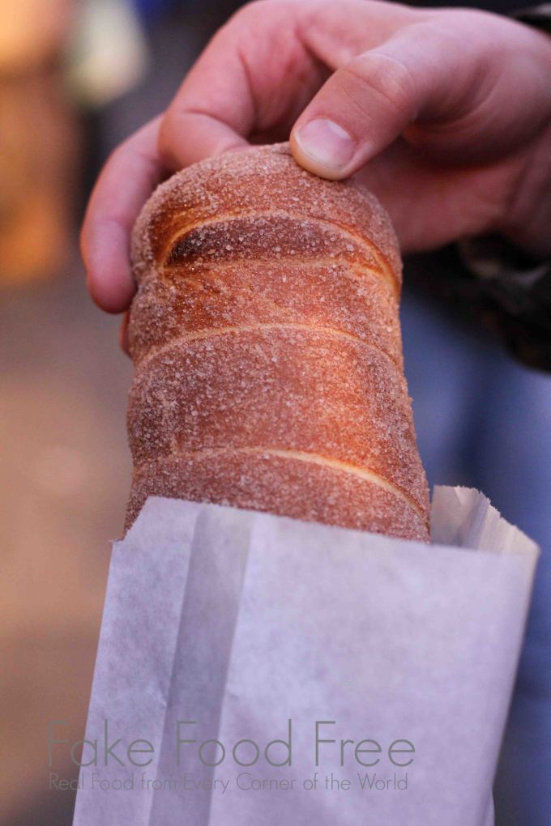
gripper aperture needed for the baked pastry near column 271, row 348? ~0.069 m
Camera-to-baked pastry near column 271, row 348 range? ~0.287 m
